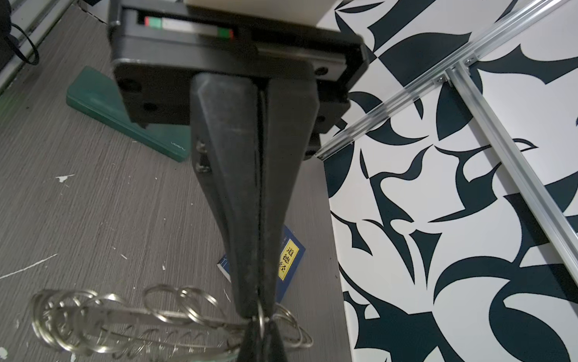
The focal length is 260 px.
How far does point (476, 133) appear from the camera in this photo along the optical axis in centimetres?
60.9

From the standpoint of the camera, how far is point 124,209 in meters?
0.364

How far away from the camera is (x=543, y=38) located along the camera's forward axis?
0.585m

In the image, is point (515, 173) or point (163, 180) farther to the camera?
point (515, 173)

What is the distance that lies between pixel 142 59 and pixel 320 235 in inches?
25.49

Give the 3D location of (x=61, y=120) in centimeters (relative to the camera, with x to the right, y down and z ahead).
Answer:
(-33.5, -8.3, 35.1)

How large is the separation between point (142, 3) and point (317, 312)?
1.930ft

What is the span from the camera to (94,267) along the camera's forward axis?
30.9 centimetres

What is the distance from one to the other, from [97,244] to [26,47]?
0.989 feet

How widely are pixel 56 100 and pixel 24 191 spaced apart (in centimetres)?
14.6

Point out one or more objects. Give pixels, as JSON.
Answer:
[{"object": "keys", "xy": [207, 361]}]

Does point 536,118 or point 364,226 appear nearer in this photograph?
point 536,118

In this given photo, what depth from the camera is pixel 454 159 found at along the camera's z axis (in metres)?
0.626

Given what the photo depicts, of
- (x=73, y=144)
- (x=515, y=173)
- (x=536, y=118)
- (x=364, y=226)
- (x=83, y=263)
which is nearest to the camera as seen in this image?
(x=83, y=263)

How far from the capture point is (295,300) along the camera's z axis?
1.762 ft

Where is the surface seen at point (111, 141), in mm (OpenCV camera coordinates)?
(-287, -59, 392)

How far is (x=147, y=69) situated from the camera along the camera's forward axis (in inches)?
3.32

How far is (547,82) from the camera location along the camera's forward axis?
55.3cm
